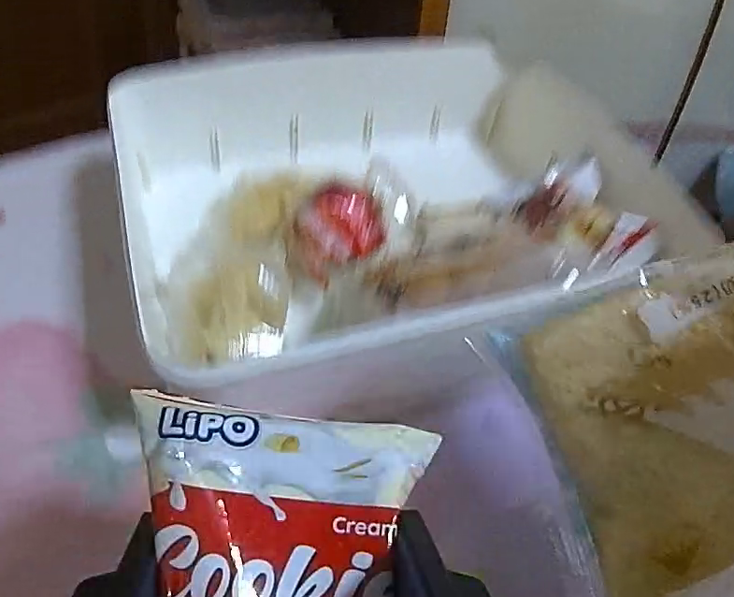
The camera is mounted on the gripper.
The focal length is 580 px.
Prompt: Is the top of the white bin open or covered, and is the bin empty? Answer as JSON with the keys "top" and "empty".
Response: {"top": "open", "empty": false}

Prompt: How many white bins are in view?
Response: There is one white bin in view.

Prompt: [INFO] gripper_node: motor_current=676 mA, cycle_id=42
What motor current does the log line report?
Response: 676 mA

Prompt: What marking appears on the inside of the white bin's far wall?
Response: It has a row of short vertical lines spaced along it.

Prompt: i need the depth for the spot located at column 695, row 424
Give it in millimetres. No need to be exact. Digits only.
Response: 145

